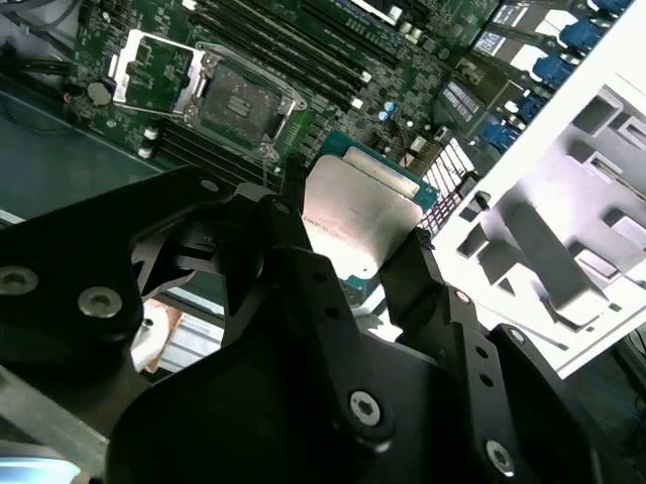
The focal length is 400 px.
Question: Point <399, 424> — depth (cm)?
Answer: 6.9

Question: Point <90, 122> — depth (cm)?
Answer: 36.9

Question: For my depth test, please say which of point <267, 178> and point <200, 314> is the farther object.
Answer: point <267, 178>

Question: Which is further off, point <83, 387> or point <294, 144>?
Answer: point <294, 144>

